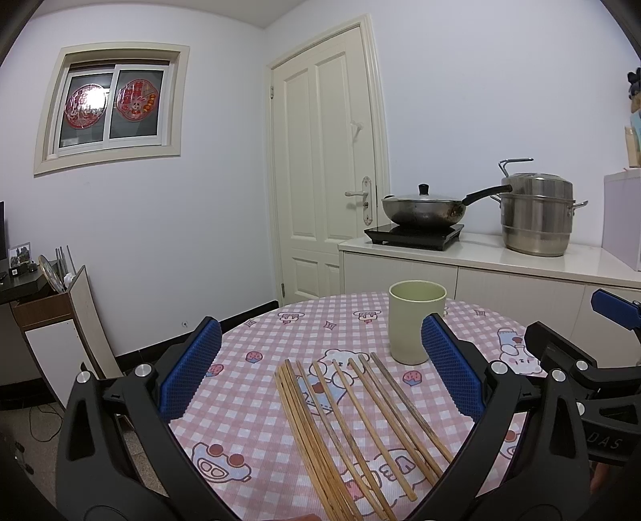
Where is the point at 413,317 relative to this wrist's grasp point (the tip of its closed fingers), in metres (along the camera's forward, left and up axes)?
(0.145, -0.109, -0.049)

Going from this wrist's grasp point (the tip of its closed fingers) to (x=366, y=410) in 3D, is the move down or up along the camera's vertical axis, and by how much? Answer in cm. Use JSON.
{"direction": "down", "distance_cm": 14.5}

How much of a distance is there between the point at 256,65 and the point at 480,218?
1863 millimetres

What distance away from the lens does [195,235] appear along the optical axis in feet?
4.670

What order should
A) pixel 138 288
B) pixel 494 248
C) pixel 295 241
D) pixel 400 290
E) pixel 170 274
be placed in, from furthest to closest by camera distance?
1. pixel 295 241
2. pixel 170 274
3. pixel 138 288
4. pixel 494 248
5. pixel 400 290

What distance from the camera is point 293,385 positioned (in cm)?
27.2

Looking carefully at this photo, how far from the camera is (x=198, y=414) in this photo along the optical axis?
0.211 metres

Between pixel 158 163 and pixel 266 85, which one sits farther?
pixel 266 85

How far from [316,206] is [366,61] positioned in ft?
3.023

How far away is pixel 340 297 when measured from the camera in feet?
1.807

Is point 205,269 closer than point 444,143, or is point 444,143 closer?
point 444,143

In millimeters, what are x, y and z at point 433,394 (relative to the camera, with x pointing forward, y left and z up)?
(234, -131, -173)

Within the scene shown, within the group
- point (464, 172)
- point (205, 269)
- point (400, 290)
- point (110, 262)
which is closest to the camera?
point (400, 290)

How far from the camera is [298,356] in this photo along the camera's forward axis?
34.1 cm

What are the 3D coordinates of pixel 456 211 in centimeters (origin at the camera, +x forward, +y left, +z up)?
(69.8, -42.1, 11.4)

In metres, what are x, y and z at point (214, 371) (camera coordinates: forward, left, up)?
(0.295, 0.153, -0.176)

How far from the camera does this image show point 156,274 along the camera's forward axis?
124.7cm

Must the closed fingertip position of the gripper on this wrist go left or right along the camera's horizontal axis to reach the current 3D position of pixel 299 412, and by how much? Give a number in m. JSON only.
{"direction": "left", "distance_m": 0.025}

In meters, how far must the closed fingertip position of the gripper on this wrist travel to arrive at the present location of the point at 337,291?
1.423

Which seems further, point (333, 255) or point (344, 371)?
point (333, 255)

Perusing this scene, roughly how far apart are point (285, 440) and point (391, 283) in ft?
1.895

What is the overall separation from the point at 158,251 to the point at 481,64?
1963mm

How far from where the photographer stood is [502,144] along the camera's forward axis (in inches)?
29.85

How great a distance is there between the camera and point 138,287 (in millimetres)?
1161

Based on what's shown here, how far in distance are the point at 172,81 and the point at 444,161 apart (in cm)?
170.8

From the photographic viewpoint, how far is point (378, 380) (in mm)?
273

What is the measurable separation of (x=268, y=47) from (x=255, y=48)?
120mm
